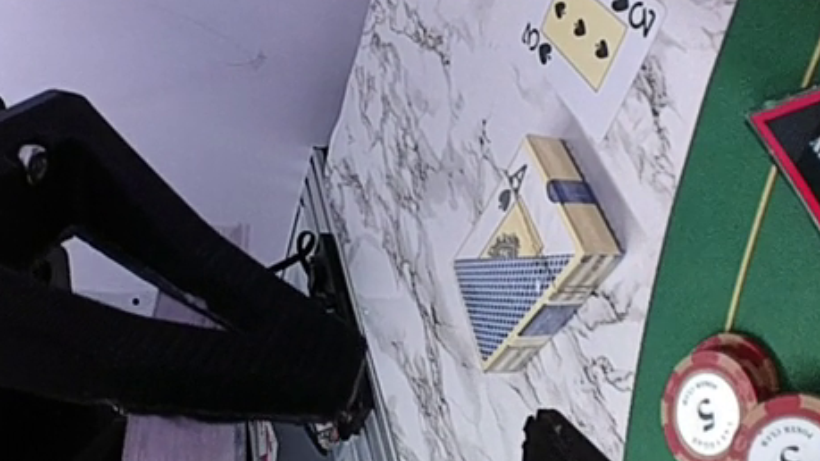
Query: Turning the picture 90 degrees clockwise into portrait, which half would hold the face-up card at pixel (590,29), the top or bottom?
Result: bottom
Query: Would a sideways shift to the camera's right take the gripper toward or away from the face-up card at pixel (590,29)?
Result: toward
